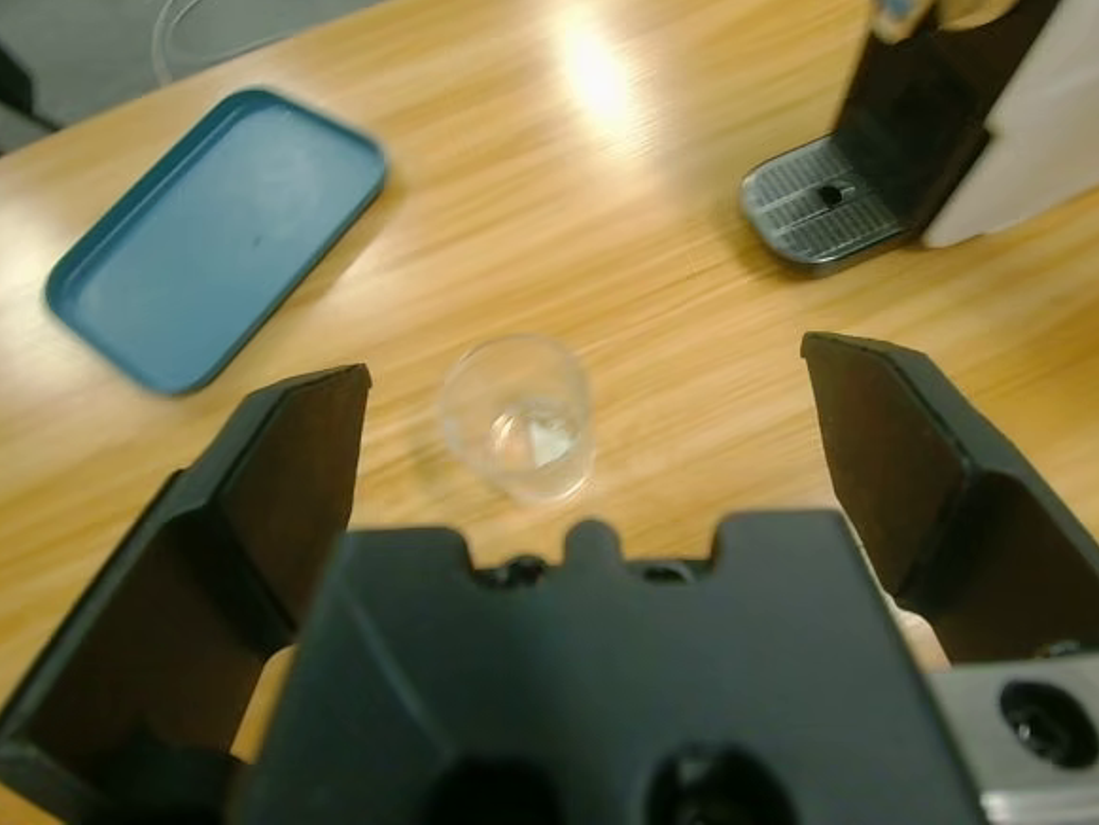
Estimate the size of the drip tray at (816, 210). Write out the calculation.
Physical span ≈ 8.6 cm
Edge pixels: (771, 159), (858, 259)
Apparent span = √((858 - 771)² + (259 - 159)²) = 133 px
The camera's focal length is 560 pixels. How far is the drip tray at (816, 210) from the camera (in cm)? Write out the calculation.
Distance from the camera = focal length · physical span / apparent span = 560 · 8.6 / 133 = 36.2 cm
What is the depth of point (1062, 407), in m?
0.317
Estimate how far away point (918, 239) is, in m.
0.354
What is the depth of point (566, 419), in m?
0.341
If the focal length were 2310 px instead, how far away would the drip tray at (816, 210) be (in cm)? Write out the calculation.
Distance from the camera = focal length · physical span / apparent span = 2310 · 8.6 / 133 = 149.4 cm
